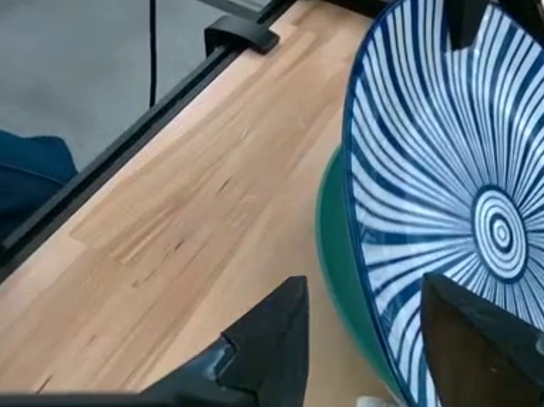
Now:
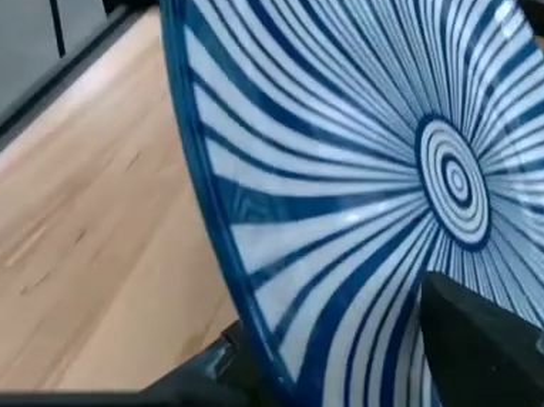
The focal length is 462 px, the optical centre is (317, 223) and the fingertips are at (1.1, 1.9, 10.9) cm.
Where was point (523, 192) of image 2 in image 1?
out of view
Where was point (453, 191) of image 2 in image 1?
[497, 240]
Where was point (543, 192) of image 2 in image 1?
out of view
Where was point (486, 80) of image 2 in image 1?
[541, 162]
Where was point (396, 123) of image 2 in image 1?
[459, 189]
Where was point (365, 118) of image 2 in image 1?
[435, 185]
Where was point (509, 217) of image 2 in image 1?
[542, 263]
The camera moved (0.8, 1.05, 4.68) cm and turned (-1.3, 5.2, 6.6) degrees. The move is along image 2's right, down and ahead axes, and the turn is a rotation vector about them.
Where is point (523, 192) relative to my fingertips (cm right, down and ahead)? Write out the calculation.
Same point in image 1: out of view, so can't triangulate
Depth by eye ≈ 16.4 cm
Right of the camera = (x − centre x) × depth / focal length = (523 − 317) × 16.4 / 462 = 7.3 cm
Down from the camera = (y − centre y) × depth / focal length = (192 − 223) × 16.4 / 462 = -1.1 cm
Offset = (right, down, depth) − fingertips = (7.3, -1.1, 16.4) − (1.1, 1.9, 10.9) = (6.2, -3.0, 5.5) cm
Between the fingers? no
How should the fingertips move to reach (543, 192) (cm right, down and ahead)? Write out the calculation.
Same point in image 1: out of view, so can't triangulate
Depth by eye ≈ 16.8 cm
Right of the camera = (x − centre x) × depth / focal length = (543 − 317) × 16.8 / 462 = 8.2 cm
Down from the camera = (y − centre y) × depth / focal length = (192 − 223) × 16.8 / 462 = -1.1 cm
Offset = (right, down, depth) − fingertips = (8.2, -1.1, 16.8) − (1.1, 1.9, 10.9) = (7.1, -3.0, 5.9) cm
Between the fingers? no
